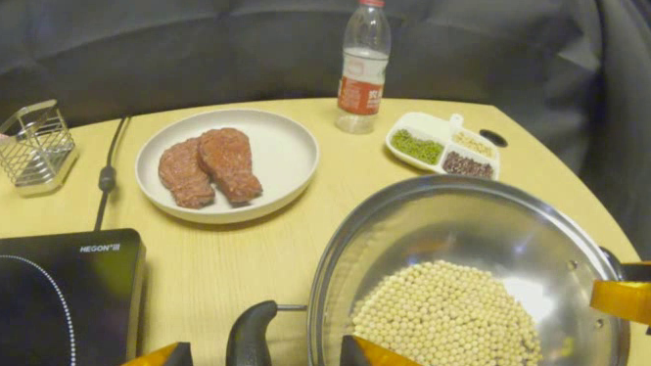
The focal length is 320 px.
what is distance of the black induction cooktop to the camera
Approx. 103 millimetres.
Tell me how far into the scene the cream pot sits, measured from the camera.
No cream pot in view.
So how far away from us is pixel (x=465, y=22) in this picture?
Approx. 437 millimetres.
